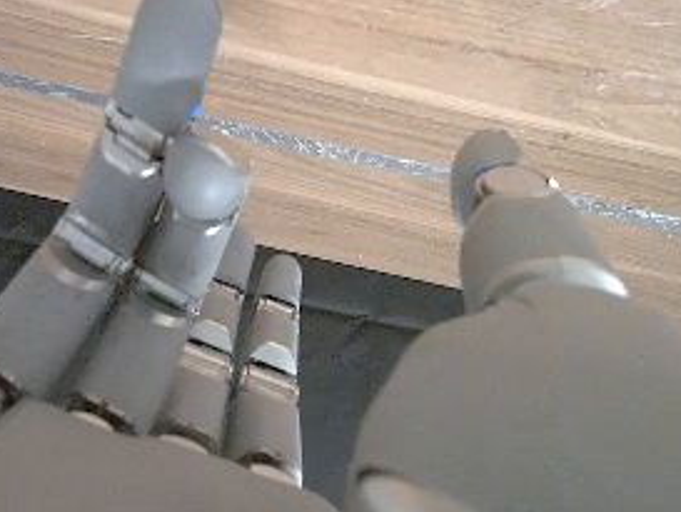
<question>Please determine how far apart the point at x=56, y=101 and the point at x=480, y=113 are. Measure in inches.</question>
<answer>10.0in</answer>
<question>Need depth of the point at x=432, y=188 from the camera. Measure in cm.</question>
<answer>39.6cm</answer>
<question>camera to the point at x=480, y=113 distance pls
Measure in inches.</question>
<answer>11.9in</answer>
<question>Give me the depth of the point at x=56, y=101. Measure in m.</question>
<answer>0.339m</answer>
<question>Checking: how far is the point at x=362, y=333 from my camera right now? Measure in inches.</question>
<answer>23.7in</answer>
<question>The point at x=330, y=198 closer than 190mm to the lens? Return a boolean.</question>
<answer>false</answer>
